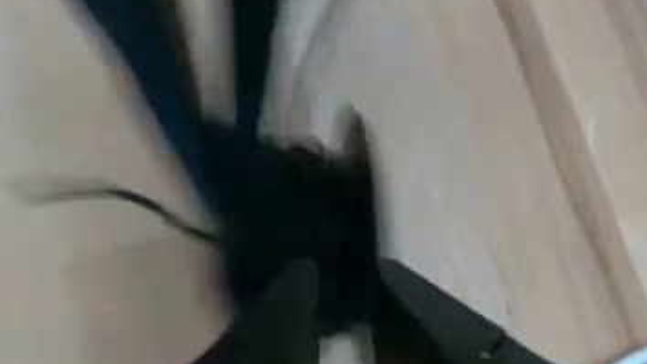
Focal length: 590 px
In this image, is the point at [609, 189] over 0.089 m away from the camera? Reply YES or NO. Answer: YES
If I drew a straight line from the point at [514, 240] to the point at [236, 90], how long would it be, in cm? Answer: 12.1
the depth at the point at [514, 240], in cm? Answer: 19.7
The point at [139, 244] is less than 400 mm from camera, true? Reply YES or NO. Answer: YES
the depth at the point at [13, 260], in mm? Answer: 174
